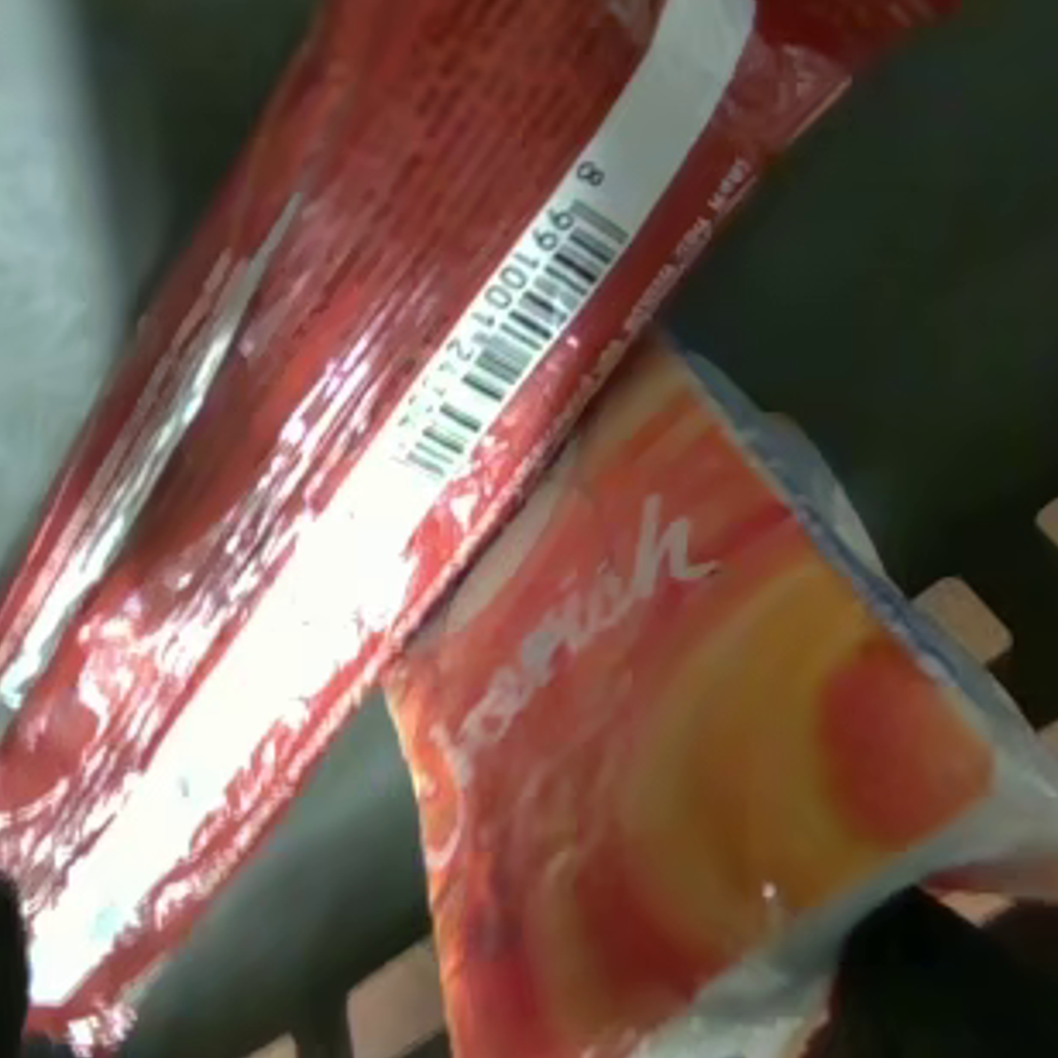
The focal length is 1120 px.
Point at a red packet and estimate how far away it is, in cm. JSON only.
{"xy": [554, 84], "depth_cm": 9.7}
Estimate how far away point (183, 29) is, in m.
0.107
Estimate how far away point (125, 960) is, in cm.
14.5
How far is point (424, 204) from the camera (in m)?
0.102
